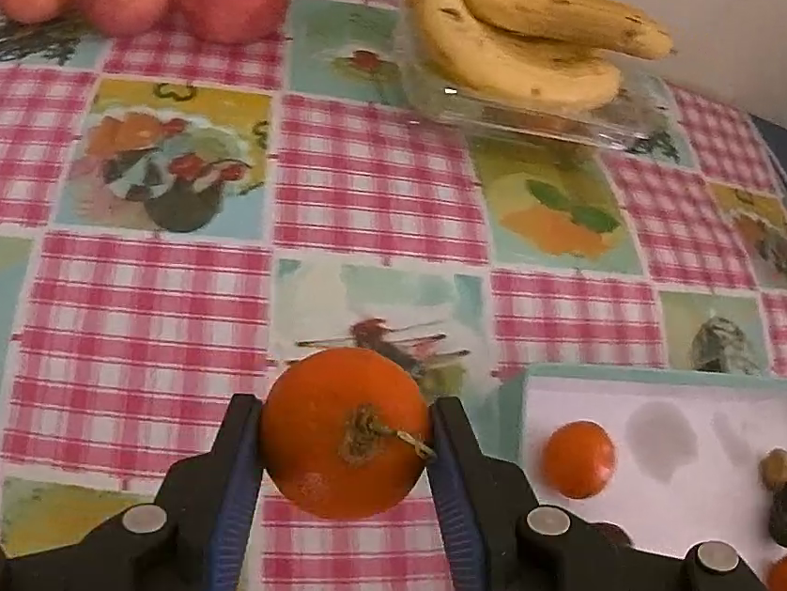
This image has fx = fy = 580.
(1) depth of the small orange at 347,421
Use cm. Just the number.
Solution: 10.4
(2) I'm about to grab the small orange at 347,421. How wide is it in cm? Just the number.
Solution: 3.2
